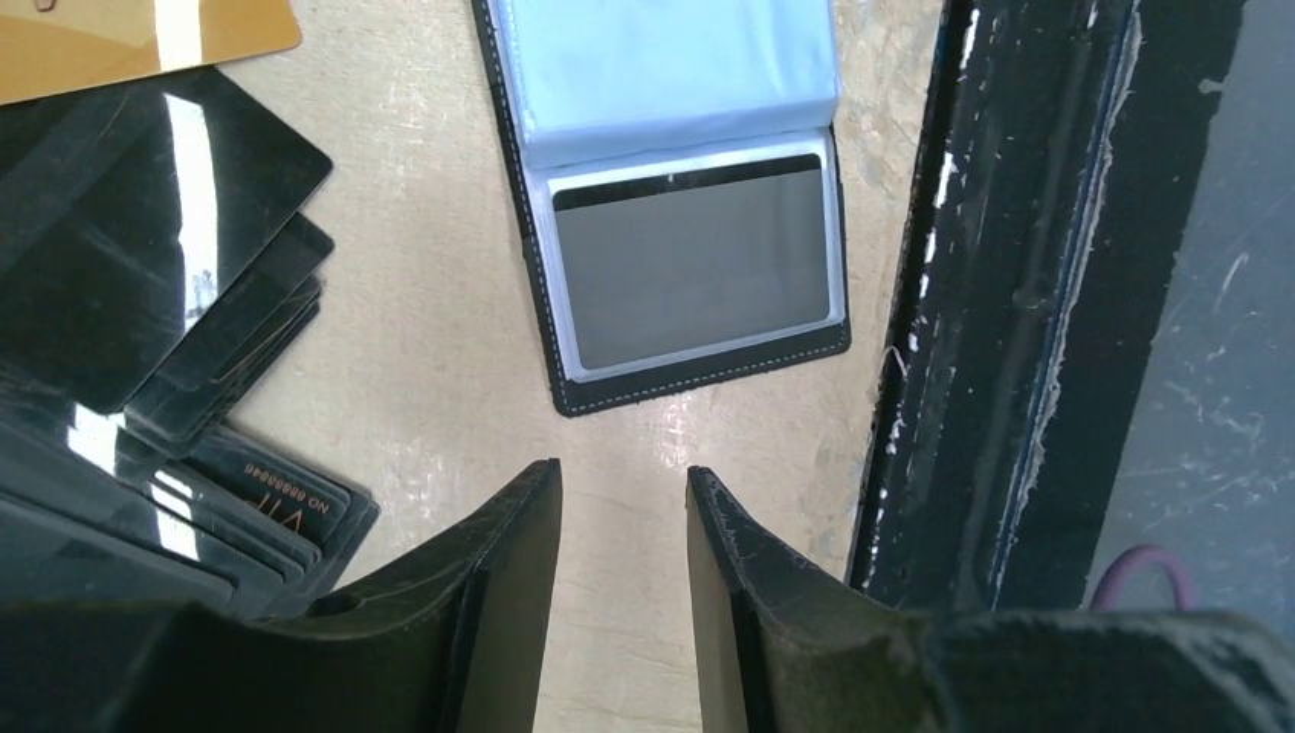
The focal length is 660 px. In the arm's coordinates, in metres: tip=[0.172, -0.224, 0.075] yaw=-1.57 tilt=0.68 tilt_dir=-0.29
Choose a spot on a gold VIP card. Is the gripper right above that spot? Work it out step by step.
Gold VIP card: at (78, 45)
Where the gripper would land: (586, 410)
Error right in the picture ≈ -0.119 m
Error up in the picture ≈ 0.097 m
Picture right, in the arm's axes = (cos(yaw), sin(yaw)) = (cos(-1.57), sin(-1.57)) = (0.001, -1.000)
Picture up, in the arm's axes = (-sin(yaw), cos(yaw)) = (1.000, 0.001)
Move = error right × picture right + error up × picture up = -0.119 × (0.001, -1.000) + 0.097 × (1.000, 0.001) = (0.097, 0.119) m
Target = tip + move = (0.172, -0.224) + (0.097, 0.119) = (0.269, -0.105) m
Distance to move = √(0.097² + 0.119²) = 0.154 m
Lined up (within 0.02 m)? 0.154 ≥ 0.02, so no
